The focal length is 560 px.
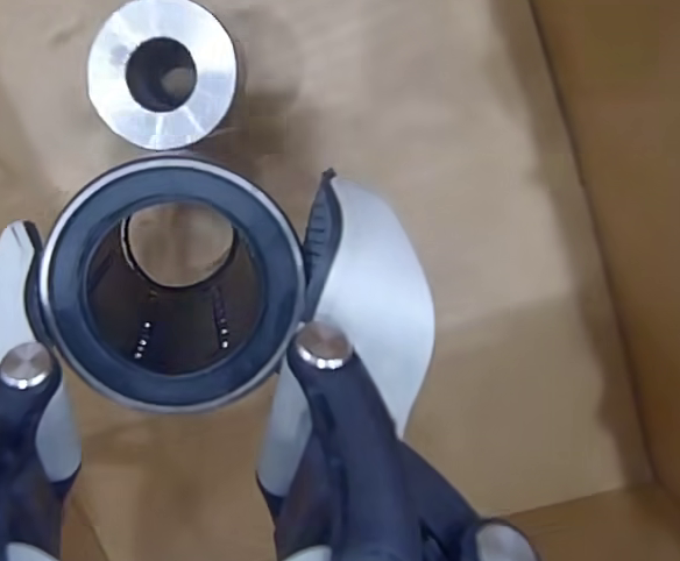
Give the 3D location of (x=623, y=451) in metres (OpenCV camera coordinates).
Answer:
(0.100, 0.061, 0.233)

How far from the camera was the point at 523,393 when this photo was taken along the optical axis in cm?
22.3

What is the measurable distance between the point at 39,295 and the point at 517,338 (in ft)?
0.55

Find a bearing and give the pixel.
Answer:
(177, 332)

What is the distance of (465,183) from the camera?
0.20m

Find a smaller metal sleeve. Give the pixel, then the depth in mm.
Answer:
(206, 63), 129 mm

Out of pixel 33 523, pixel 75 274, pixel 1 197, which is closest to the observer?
pixel 33 523

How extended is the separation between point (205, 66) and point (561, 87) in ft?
0.38

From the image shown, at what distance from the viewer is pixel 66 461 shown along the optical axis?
92mm

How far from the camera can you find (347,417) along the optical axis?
8.6 cm

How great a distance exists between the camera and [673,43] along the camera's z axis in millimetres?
128

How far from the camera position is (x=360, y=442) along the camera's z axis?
8.3 centimetres

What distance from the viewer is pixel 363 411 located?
87 mm

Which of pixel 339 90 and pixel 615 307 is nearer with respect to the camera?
pixel 339 90

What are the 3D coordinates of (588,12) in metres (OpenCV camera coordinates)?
(0.063, -0.069, 0.153)

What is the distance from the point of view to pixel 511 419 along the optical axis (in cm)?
22.6

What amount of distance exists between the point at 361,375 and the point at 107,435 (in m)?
0.16

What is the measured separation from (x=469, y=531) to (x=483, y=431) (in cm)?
15.1

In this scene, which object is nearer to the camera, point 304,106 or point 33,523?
point 33,523
